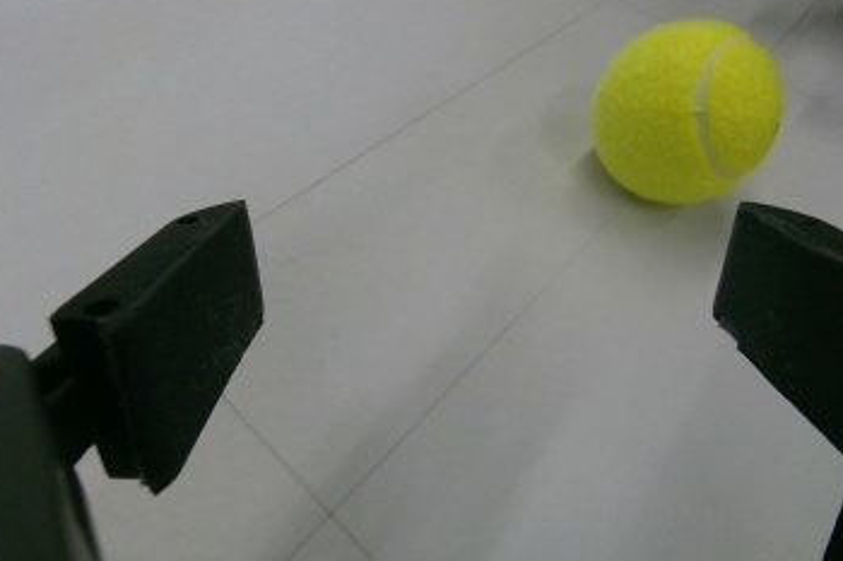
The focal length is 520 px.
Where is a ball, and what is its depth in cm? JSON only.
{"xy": [687, 111], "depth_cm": 17.0}
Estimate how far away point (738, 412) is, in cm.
16.7
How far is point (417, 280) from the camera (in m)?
0.18
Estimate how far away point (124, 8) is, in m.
0.25
